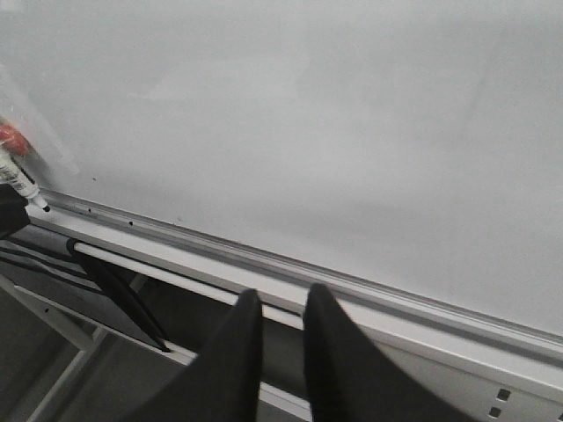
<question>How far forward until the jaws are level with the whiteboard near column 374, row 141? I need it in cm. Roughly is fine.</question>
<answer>8</answer>
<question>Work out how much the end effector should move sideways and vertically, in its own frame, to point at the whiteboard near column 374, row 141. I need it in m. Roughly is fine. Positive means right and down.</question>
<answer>(0.04, -0.03)</answer>
